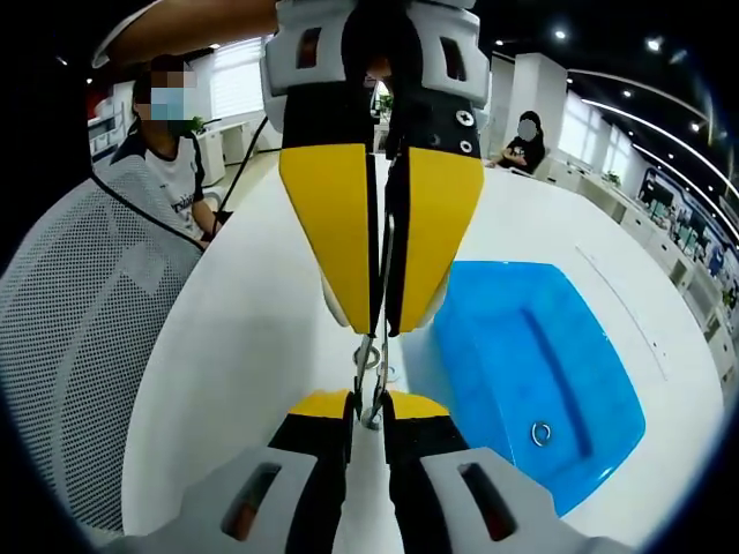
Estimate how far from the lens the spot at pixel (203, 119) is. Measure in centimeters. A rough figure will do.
The depth is 301 centimeters.
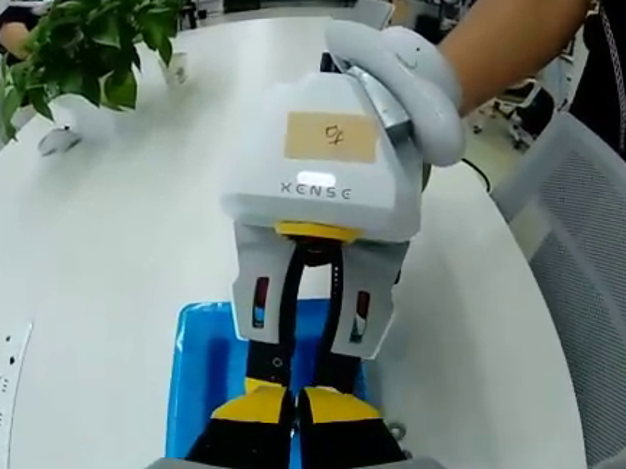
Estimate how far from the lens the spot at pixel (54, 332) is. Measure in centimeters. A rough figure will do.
The depth is 22 centimeters.
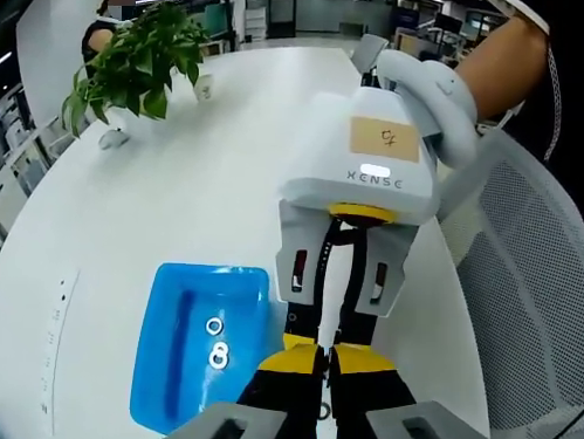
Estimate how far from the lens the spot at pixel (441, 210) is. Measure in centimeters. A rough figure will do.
The depth is 34 centimeters.
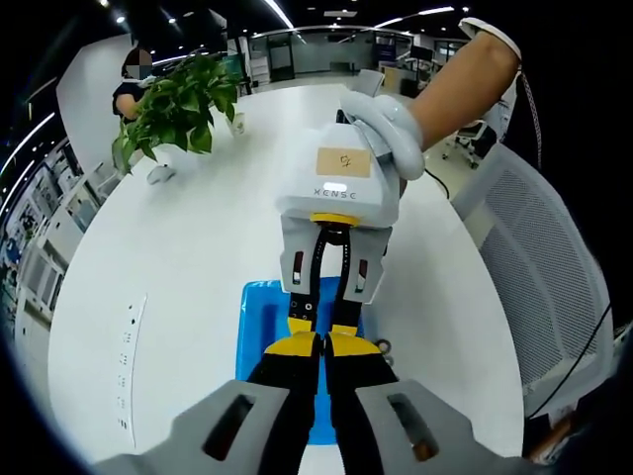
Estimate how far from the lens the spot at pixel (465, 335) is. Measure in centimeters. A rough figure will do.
The depth is 20 centimeters.
